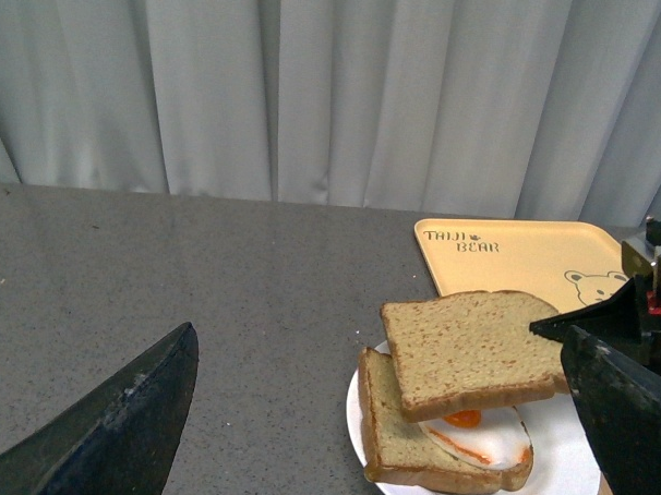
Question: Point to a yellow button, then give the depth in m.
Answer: I don't see a yellow button.

